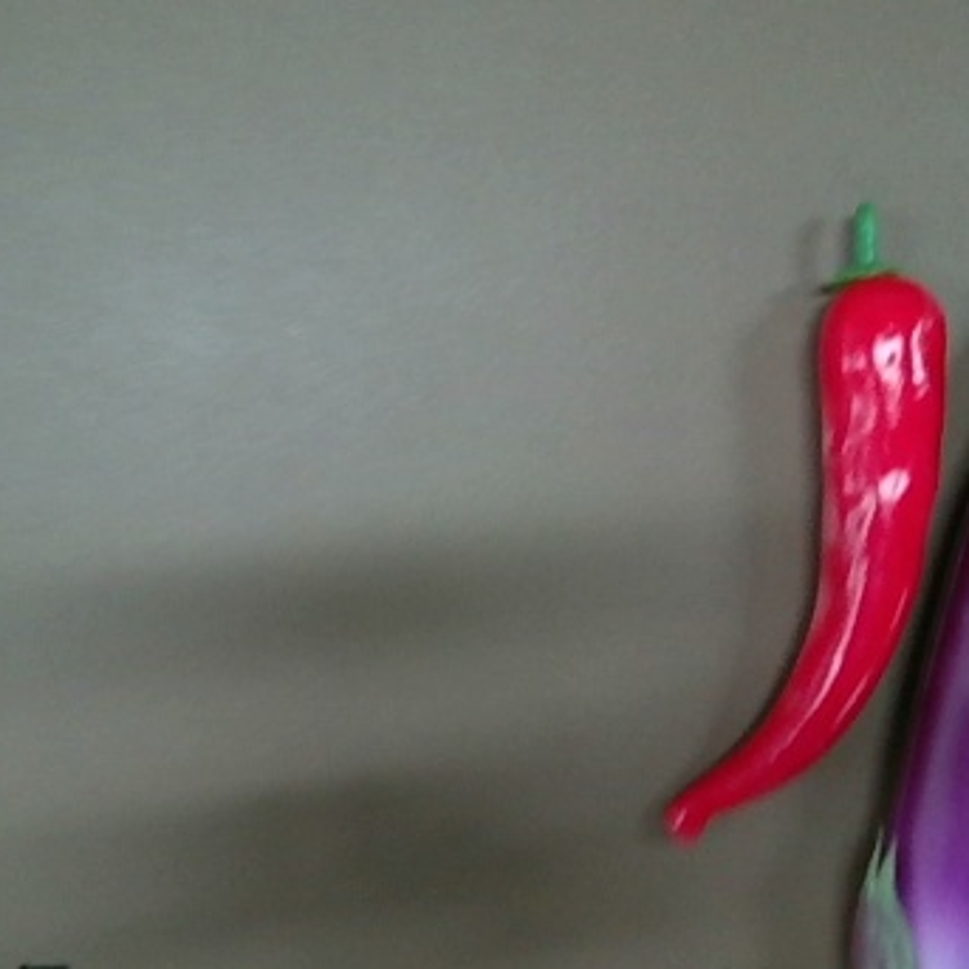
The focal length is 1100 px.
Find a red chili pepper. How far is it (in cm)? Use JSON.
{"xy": [885, 323], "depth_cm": 27.6}
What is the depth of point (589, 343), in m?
0.292
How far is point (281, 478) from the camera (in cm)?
28.5
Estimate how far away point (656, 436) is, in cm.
29.8
